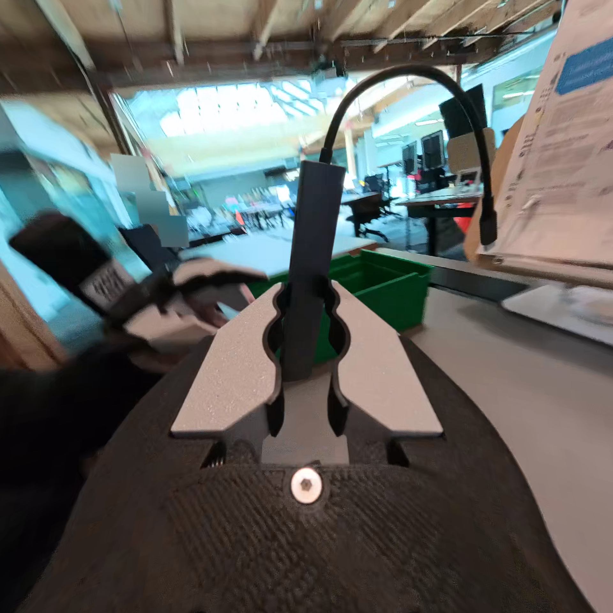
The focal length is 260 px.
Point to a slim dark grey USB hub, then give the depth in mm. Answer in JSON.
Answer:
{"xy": [314, 252], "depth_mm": 131}

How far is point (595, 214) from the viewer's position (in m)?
0.30

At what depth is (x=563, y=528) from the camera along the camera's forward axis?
0.599 ft

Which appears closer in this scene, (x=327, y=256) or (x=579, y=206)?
(x=327, y=256)

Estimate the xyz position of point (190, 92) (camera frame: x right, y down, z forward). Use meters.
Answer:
(-2.058, -3.802, 4.560)

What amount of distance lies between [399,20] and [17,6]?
527.8cm

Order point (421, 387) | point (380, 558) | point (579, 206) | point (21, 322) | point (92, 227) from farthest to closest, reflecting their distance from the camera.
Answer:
1. point (92, 227)
2. point (21, 322)
3. point (579, 206)
4. point (421, 387)
5. point (380, 558)

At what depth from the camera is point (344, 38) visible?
479.7 centimetres

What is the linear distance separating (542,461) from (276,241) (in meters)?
1.38

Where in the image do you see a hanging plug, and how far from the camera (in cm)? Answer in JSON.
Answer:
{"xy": [489, 225], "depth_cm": 20.0}

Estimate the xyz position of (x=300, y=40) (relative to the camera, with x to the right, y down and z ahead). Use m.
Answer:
(-0.101, -4.811, 4.650)

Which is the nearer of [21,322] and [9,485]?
[9,485]

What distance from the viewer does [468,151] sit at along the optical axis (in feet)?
5.52

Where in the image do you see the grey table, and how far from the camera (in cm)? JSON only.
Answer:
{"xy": [497, 381], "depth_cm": 30.9}

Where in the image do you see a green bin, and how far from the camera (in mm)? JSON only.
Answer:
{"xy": [381, 288], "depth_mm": 378}

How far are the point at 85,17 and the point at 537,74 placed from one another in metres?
7.31

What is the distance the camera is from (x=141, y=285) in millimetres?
240

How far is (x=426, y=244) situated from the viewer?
138.61 inches

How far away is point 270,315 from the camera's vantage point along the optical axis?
10.3 centimetres

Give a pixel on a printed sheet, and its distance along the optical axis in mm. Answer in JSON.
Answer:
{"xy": [563, 149], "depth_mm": 333}

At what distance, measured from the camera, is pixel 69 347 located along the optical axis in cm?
265.1

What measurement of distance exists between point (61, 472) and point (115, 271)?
10.19 inches
